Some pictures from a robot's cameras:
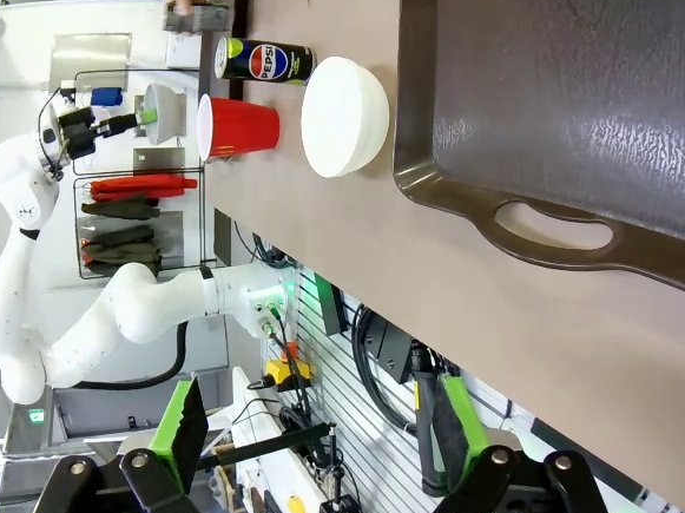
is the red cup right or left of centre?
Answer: Left
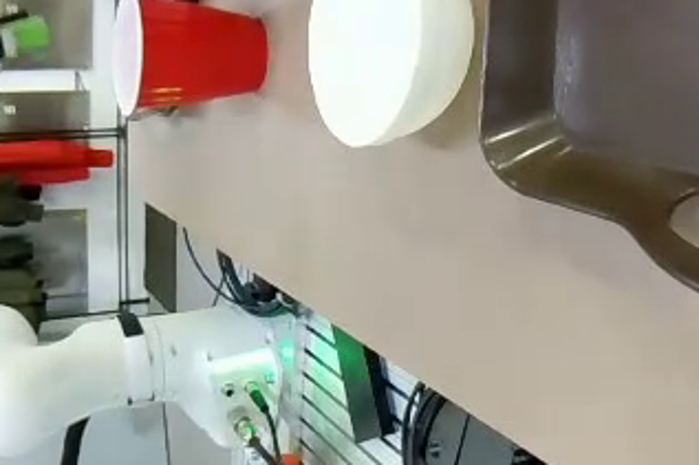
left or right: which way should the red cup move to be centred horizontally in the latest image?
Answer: Right
